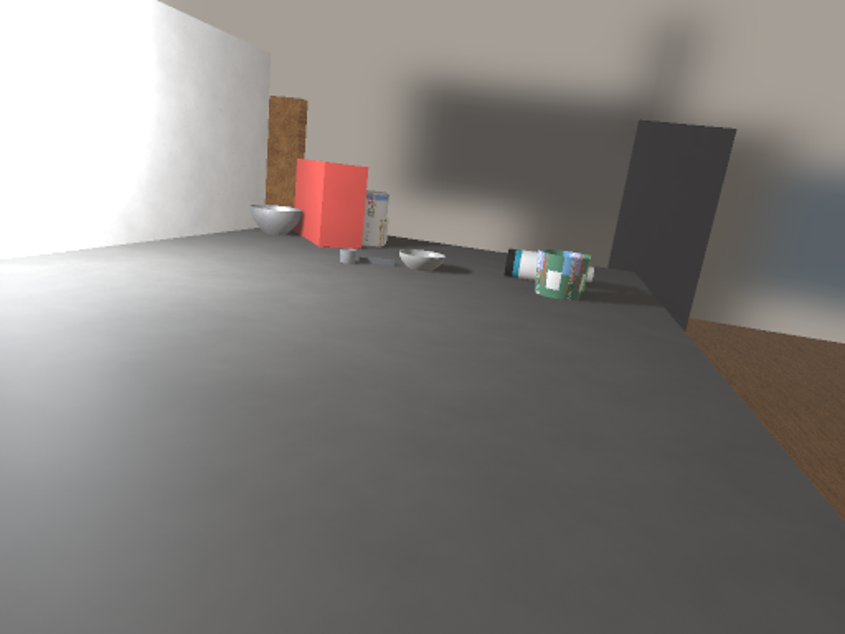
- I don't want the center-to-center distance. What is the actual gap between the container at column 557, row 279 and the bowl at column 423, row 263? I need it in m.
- 0.175 m
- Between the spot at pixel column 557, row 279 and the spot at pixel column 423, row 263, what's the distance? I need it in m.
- 0.243 m
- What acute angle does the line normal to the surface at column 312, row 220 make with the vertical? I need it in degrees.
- 90°
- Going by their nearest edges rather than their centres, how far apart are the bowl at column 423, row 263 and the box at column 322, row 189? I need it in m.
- 0.160 m
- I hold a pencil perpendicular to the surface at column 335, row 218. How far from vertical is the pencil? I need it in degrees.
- 90°
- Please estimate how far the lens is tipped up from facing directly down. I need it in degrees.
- 75°
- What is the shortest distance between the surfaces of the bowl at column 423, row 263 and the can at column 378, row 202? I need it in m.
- 0.177 m
